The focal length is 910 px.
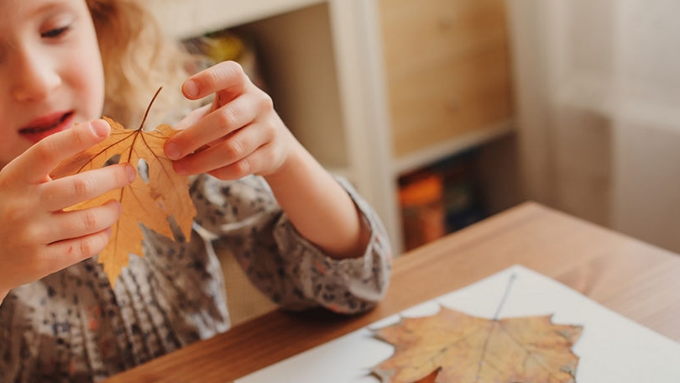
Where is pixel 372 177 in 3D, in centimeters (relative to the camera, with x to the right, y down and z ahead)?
(7, -3, 191)

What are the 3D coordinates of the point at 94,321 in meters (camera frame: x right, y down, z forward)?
(-0.26, 0.14, 0.97)

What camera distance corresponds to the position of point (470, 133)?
6.86 feet

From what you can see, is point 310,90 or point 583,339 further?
point 310,90

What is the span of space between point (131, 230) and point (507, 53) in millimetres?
1535

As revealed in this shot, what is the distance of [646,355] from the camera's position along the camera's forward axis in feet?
2.34

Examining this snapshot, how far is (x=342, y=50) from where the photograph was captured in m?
1.79

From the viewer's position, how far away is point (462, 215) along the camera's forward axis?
2.32 metres

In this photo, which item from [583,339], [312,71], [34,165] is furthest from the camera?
[312,71]

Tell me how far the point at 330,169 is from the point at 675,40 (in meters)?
0.72

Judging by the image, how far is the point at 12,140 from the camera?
33.4 inches

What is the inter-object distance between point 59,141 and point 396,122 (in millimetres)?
1390

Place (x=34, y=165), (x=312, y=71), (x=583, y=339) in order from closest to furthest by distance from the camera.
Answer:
(x=34, y=165) < (x=583, y=339) < (x=312, y=71)

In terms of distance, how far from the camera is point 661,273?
84 centimetres

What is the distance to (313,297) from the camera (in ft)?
2.76

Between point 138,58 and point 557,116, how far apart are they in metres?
1.21

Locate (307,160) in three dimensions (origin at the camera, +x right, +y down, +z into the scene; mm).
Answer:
(-29, -28, 830)

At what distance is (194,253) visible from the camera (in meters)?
1.03

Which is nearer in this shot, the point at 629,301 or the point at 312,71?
the point at 629,301

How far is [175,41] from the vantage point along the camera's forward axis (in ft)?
4.27

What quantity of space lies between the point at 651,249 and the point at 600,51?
1.12 m

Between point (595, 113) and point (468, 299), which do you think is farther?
point (595, 113)

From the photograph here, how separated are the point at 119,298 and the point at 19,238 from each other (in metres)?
0.36
